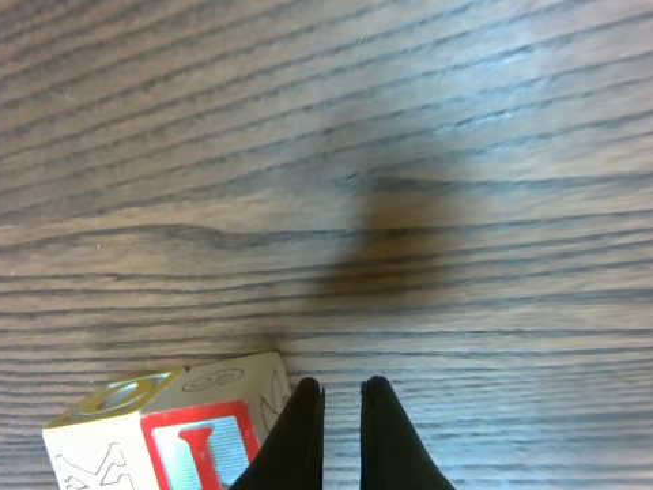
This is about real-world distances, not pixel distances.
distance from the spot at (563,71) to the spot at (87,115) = 134 mm.
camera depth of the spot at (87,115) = 133 mm.
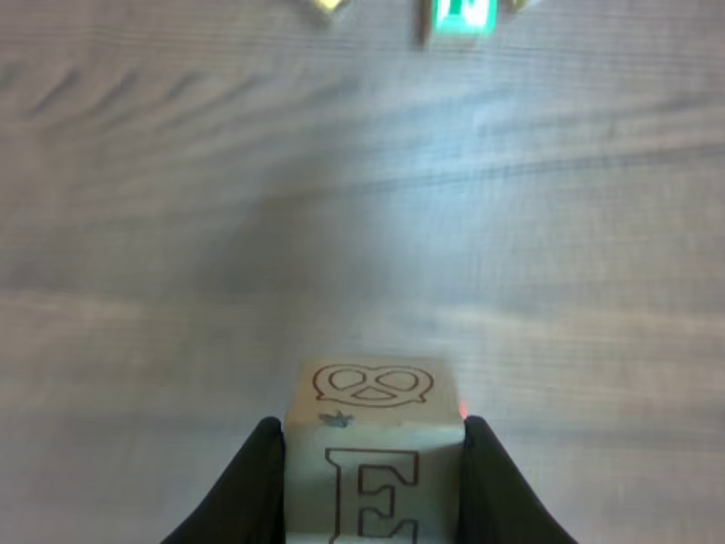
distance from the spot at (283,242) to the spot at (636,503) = 271 mm.
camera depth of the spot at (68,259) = 270 mm.
